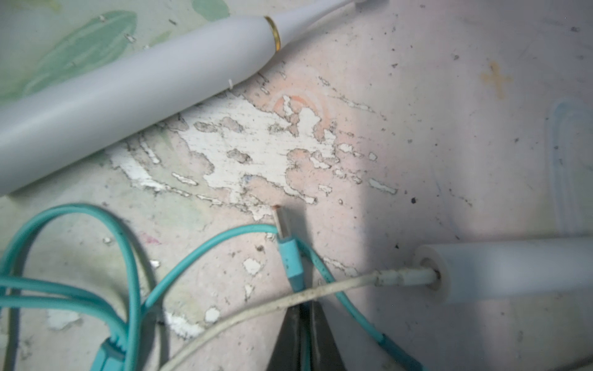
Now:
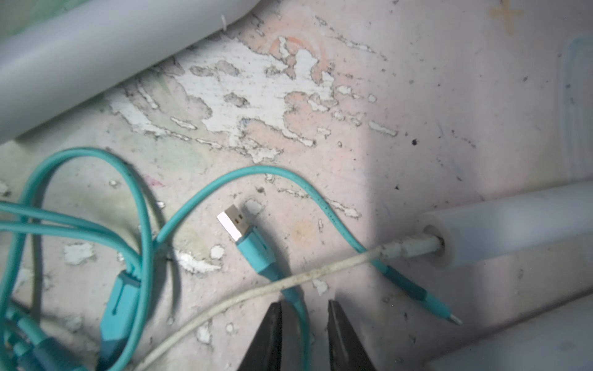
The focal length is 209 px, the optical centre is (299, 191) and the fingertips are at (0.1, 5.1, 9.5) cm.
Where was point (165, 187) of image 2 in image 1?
[161, 245]
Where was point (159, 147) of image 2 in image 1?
[158, 203]
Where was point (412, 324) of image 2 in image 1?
out of view
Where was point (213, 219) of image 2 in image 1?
[210, 279]
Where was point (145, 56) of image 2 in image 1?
[150, 116]
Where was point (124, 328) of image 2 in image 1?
out of view
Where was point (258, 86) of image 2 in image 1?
[261, 143]
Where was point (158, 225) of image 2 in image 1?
[149, 287]
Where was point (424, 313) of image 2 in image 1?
out of view
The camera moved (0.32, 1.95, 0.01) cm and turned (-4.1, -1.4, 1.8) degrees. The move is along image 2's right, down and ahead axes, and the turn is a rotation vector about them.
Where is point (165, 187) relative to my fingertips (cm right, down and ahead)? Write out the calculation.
Same point in image 1: (161, 245)
Lens distortion: small, but non-square pixels can throw off triangulation
Depth ≈ 9.7 cm
Right of the camera = (x − centre x) × depth / focal length = (165 − 299) × 9.7 / 209 = -6.2 cm
Down from the camera = (y − centre y) × depth / focal length = (187 − 191) × 9.7 / 209 = -0.2 cm
Offset = (right, down, depth) − fingertips = (-6.2, -0.2, 9.7) − (0.1, 5.1, 9.5) = (-6.3, -5.3, 0.2) cm
Between the fingers? no
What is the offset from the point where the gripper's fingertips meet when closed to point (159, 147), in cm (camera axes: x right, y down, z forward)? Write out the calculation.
Same point in image 1: (158, 203)
Lens distortion: small
Corrected for the turn = (158, 203) rotated by (4.1, 1.4, -1.8) degrees = (166, 192)
Disparity in y = 192 − 147 = 45 px
Pixels from centre = 192 − 191 = 1 px
Depth = (focal length × move down − pixels from centre × move ahead) / disparity = (209 × 1.95 − 1 × 0.01) / 45 = (407.55 − 0.01) / 45 = 407.54 / 45 = 9.1 cm
Right of the camera = (x − centre x) × depth / focal length = (159 − 299) × 9.1 / 209 = -6.1 cm
Down from the camera = (y − centre y) × depth / focal length = (147 − 191) × 9.1 / 209 = -1.9 cm
Offset = (right, down, depth) − fingertips = (-6.1, -1.9, 9.1) − (0.1, 5.1, 9.5) = (-6.2, -7.0, -0.4) cm
Between the fingers? no
